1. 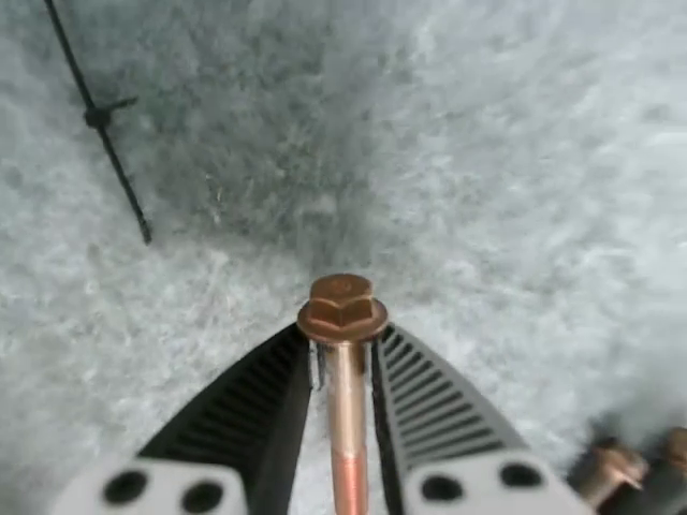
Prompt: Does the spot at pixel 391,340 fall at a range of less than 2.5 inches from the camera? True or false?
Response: False

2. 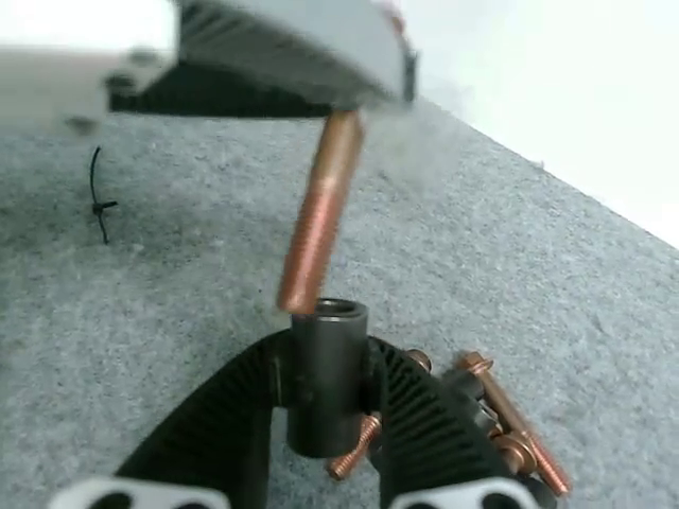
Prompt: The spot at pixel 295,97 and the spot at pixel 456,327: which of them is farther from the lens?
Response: spot at pixel 456,327

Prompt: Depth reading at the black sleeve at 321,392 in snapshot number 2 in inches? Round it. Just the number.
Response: 4

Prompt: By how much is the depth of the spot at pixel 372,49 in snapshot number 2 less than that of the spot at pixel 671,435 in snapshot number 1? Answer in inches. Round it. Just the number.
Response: 4

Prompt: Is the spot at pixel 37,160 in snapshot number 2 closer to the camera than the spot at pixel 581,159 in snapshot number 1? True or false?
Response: False

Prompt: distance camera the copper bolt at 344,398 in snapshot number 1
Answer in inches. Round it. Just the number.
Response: 5

